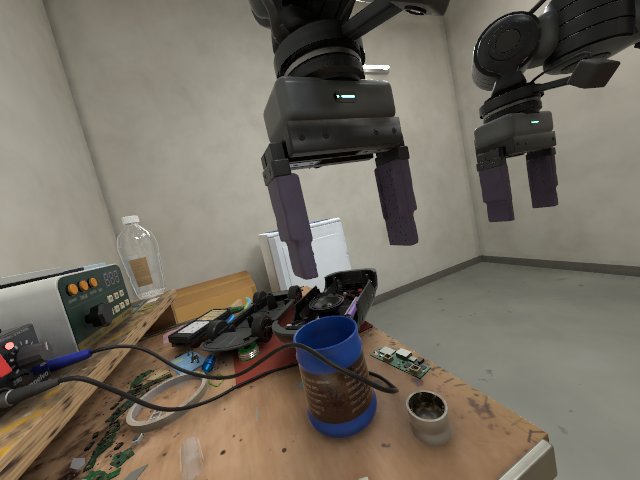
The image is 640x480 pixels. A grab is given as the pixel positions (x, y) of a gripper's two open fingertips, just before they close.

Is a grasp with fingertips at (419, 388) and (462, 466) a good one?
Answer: Yes

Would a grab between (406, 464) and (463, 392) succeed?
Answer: No

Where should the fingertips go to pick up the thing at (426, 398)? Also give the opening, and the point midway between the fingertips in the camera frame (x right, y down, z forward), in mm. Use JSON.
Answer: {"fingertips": [[410, 385], [449, 477]], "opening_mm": 73, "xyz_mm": [77, 133, 172]}

